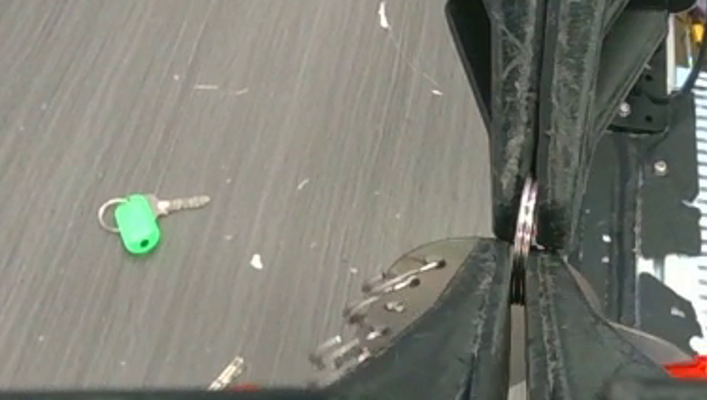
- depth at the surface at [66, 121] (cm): 62.9
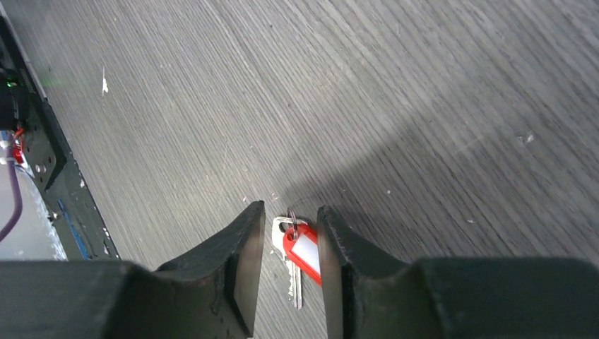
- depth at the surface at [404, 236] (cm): 13.2
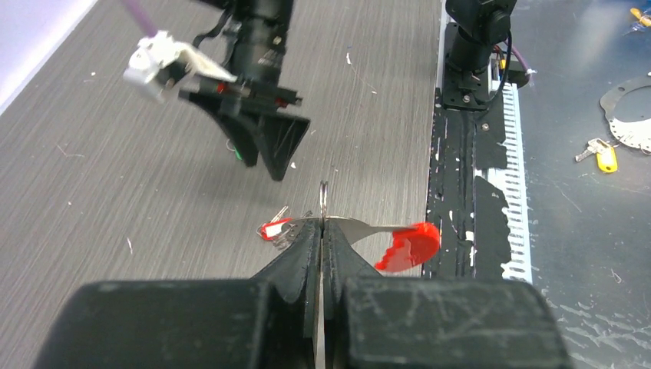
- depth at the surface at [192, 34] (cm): 63.0
